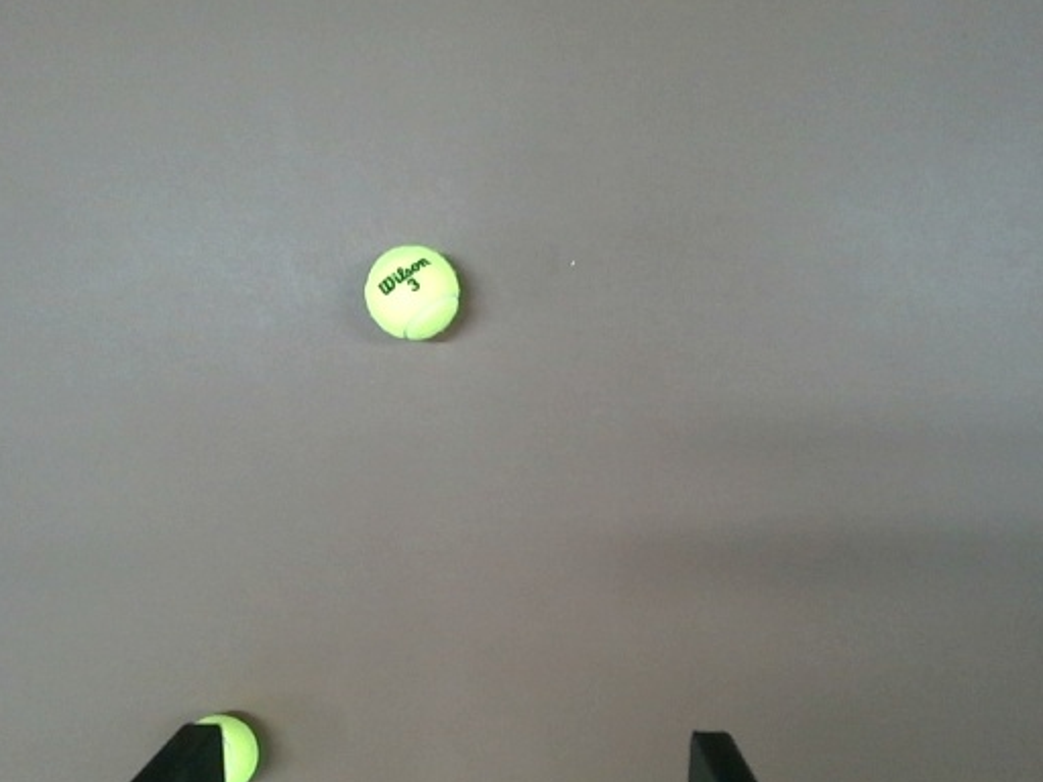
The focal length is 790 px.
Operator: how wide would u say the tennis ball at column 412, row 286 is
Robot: It measures about 2.7 inches.
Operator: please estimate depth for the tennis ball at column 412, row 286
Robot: About 22.1 inches from the camera.
